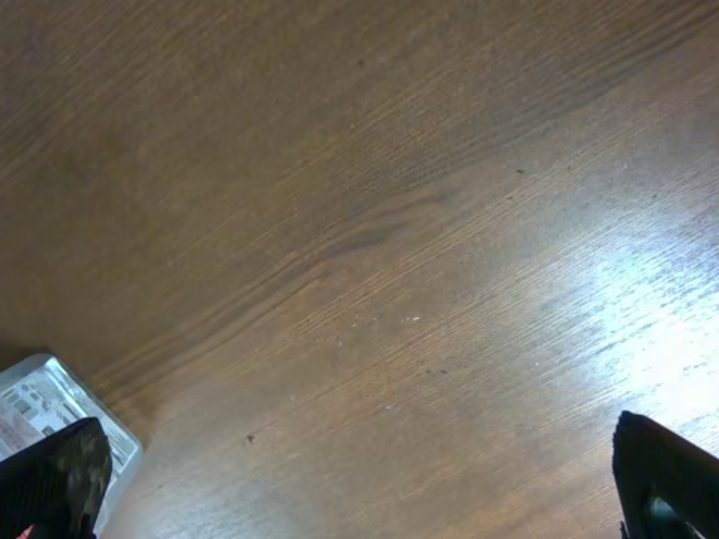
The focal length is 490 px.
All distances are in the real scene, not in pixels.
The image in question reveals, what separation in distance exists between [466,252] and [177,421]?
0.25 m

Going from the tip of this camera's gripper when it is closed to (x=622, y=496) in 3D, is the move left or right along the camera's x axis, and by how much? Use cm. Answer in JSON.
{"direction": "right", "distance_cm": 4.9}

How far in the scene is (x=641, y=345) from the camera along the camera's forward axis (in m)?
0.34

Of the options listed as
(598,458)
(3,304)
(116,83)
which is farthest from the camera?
(598,458)

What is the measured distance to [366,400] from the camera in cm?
35.6

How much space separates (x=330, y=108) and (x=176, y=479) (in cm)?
30.2

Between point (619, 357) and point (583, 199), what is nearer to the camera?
point (583, 199)

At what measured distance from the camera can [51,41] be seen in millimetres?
297

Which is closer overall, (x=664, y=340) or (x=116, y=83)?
(x=116, y=83)

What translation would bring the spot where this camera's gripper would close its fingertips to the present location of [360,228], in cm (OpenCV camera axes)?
(0.4, -6.2, 23.1)

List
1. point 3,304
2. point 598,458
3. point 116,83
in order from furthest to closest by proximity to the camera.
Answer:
1. point 598,458
2. point 3,304
3. point 116,83

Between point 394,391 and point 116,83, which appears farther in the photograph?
point 394,391

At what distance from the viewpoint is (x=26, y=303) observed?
339mm

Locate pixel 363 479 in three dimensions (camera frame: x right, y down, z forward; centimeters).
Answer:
(0.3, 16.1, 37.3)

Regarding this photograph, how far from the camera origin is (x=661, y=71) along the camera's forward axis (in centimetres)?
30.2

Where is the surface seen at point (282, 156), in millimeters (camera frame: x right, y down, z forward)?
(-50, -74, 314)

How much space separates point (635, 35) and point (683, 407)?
0.848 ft

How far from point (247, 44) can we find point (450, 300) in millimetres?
212

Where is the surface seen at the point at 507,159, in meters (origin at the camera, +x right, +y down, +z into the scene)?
(0.094, -0.071, 0.314)

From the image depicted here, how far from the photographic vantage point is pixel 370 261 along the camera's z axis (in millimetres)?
331

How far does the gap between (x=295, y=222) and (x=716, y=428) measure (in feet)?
1.11

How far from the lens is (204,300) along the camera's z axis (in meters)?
0.34

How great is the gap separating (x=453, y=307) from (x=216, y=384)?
0.590 feet

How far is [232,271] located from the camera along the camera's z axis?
333 mm

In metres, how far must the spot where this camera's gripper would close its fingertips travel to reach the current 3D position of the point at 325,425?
0.28

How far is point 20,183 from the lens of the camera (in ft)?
1.04

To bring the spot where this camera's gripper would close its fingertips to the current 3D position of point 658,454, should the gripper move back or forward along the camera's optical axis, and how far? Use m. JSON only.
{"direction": "back", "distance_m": 0.017}
